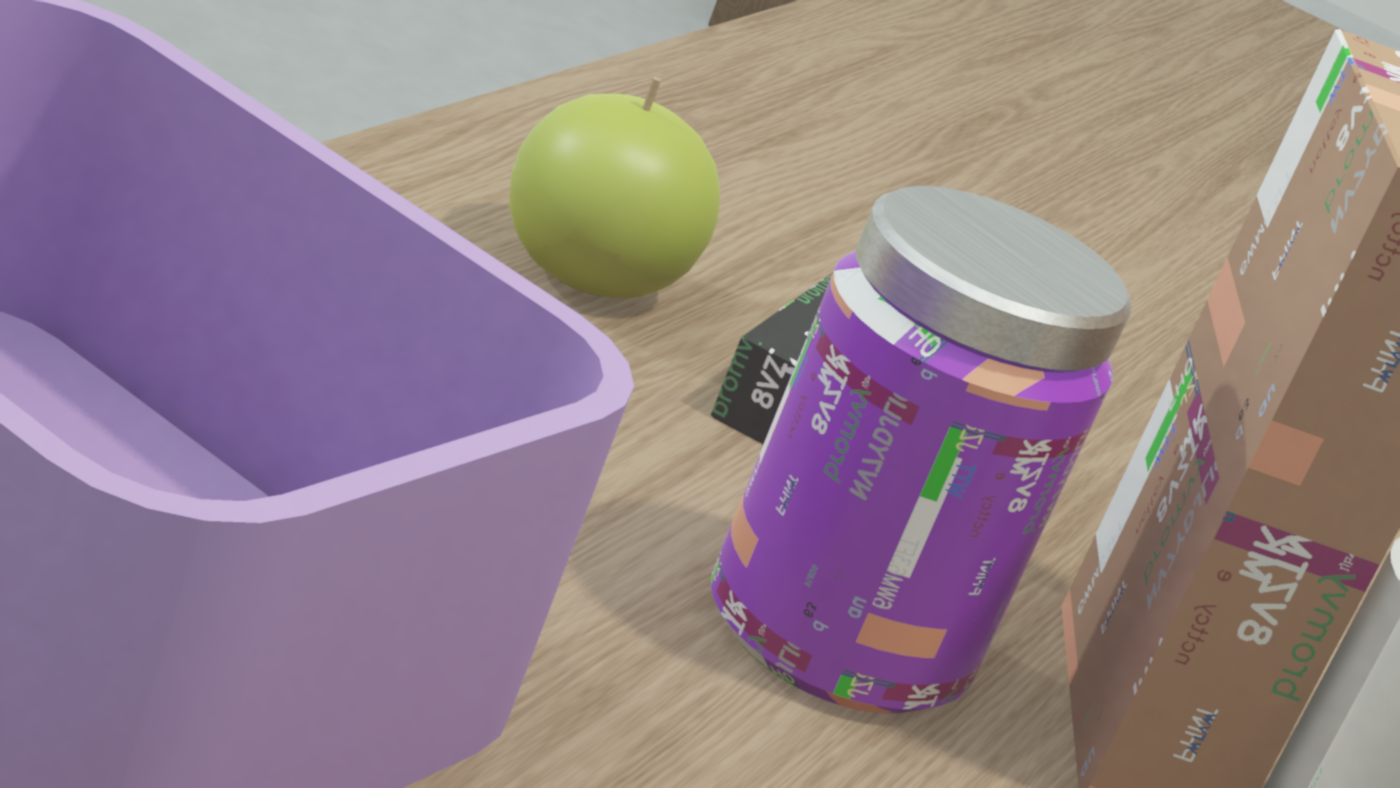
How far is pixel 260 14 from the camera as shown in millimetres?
3132

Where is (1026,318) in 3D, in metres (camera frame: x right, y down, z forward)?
(0.073, -0.017, 0.603)

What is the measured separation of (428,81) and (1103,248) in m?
2.197

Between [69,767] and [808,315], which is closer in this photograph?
[69,767]

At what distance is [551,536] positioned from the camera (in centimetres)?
55.7

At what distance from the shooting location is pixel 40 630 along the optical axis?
0.474 metres

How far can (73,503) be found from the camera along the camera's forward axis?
18.23 inches

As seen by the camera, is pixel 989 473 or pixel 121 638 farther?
pixel 989 473

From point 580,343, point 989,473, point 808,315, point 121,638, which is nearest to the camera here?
point 121,638

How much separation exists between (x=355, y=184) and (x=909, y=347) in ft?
0.428

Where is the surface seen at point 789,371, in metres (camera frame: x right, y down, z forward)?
(0.025, -0.006, 0.752)

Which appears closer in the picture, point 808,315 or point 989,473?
point 989,473

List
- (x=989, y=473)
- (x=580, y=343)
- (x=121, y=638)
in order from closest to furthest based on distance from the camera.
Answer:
(x=121, y=638) < (x=580, y=343) < (x=989, y=473)

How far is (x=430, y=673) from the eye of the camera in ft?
1.792

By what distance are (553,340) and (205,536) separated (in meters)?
0.135

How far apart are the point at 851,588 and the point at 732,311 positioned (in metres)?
0.217

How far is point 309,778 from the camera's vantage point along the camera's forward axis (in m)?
0.529

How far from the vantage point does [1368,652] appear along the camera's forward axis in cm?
61.9

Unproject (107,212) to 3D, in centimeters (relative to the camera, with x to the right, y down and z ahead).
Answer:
(-14.4, -4.4, 65.4)

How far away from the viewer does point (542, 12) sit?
3.473 m

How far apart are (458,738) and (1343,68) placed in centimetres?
26.5

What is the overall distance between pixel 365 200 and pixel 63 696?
16.6 cm

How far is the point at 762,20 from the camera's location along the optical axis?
1.103 meters
